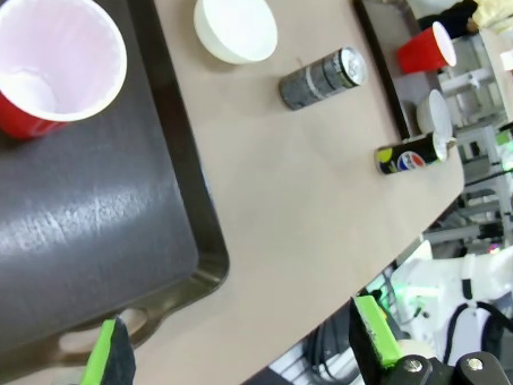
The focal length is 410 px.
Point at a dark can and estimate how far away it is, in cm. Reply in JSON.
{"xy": [339, 71], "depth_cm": 49.4}
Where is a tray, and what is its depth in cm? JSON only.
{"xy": [40, 238], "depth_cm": 33.5}
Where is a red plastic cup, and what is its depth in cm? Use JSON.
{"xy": [54, 45], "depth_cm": 30.5}
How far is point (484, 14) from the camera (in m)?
1.720
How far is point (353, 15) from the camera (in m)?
0.776
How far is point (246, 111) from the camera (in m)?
0.532
